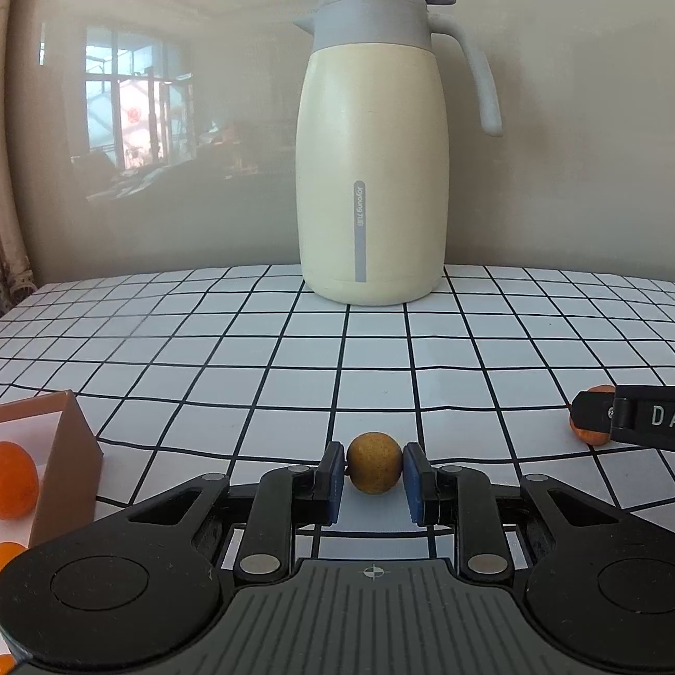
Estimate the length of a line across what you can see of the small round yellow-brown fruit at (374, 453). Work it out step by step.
Physical size ~ 2.5 cm
Edges: (374, 431), (374, 495)
Size in pixels = 495 - 431 = 64 px
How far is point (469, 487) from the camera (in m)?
0.089
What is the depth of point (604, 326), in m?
0.294
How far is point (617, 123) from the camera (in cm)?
32.9
